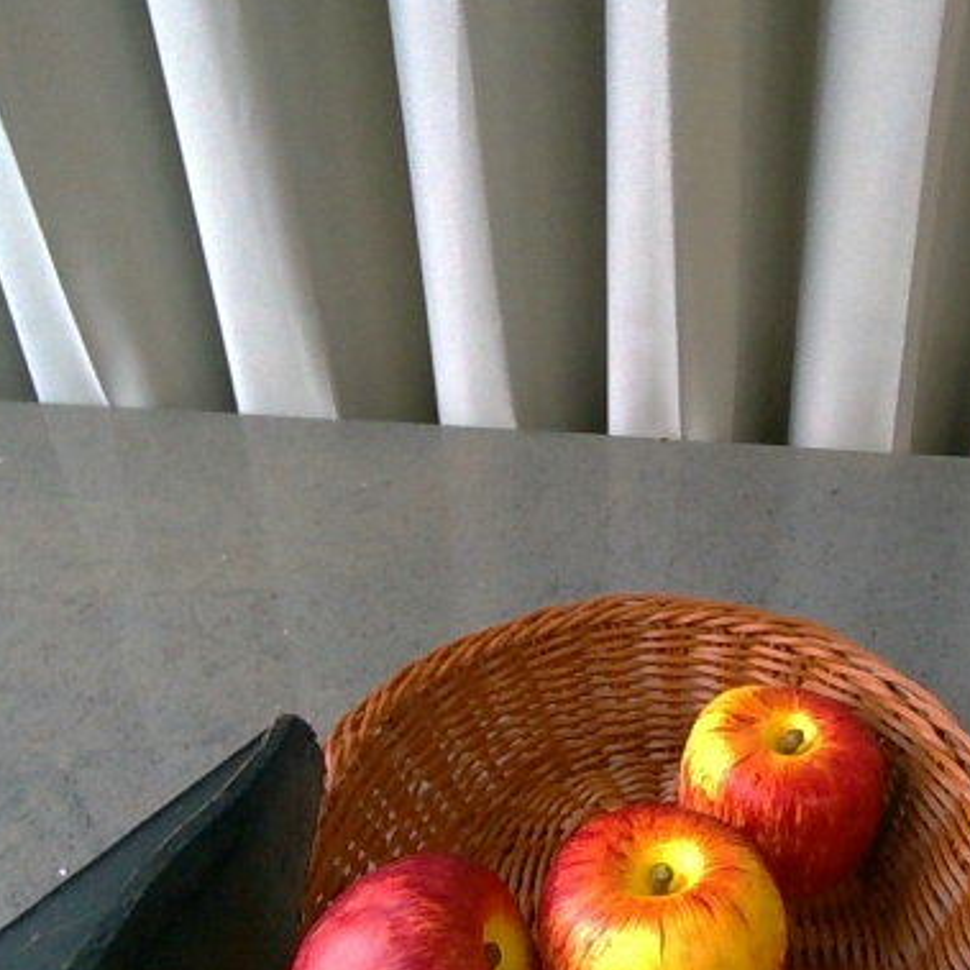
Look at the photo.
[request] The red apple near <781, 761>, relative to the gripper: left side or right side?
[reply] right
